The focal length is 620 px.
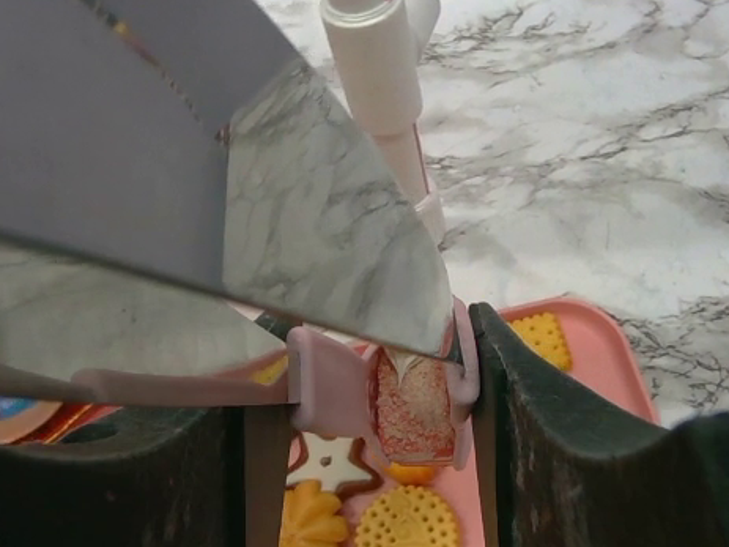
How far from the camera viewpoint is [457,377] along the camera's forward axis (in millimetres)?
118

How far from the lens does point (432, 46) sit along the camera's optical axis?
0.48 m

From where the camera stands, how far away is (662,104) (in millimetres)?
393

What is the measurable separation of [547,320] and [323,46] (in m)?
0.31

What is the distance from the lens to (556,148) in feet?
1.30

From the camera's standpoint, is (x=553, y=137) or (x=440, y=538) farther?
(x=553, y=137)

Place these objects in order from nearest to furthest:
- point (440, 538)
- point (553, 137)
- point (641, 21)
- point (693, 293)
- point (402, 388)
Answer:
1. point (402, 388)
2. point (440, 538)
3. point (693, 293)
4. point (553, 137)
5. point (641, 21)

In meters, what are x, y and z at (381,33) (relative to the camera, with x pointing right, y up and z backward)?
(0.007, 0.093, -0.235)

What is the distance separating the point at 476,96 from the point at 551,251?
0.14m

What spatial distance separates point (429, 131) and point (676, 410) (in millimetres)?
241

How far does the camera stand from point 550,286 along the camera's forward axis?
13.68 inches

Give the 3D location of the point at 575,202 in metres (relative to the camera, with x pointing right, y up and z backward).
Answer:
(0.131, 0.044, -0.371)

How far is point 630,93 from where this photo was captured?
0.40m

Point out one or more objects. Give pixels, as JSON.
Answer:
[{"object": "small red-and-white pastry", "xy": [413, 409]}]

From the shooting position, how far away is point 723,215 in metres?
0.34

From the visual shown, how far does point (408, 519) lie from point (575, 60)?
1.090 ft

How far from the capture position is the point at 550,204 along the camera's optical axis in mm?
375

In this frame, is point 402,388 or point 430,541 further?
point 430,541
